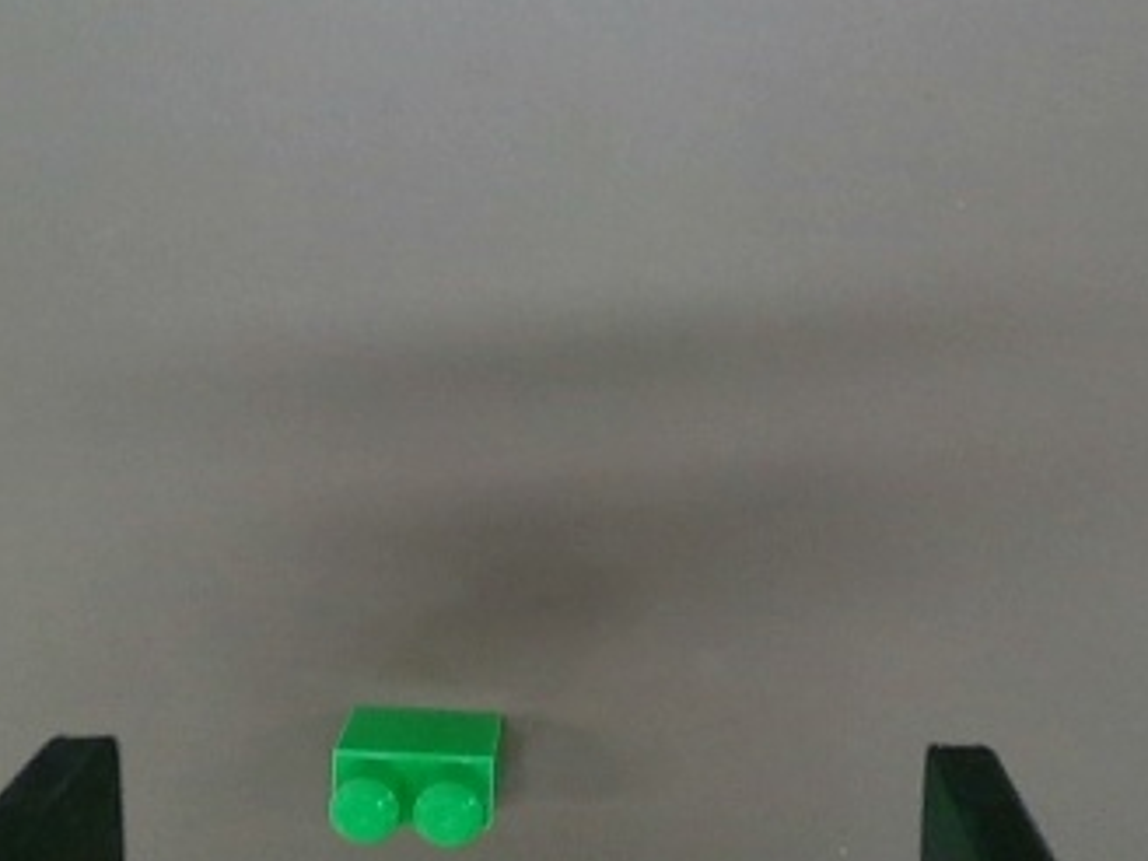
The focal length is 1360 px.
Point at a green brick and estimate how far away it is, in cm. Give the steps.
Location: (404, 768)
Edges: (333, 772), (493, 781)
Span in pixels = sqrt((493 - 333)**2 + (781 - 772)**2) = 160 px
True span ~ 6.2 cm
Depth = focal length * true span / span in pixels = 1360 * 6.2 / 160 = 52.7 cm
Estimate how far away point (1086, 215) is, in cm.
52.7
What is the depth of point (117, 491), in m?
0.54
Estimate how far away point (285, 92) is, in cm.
51.7
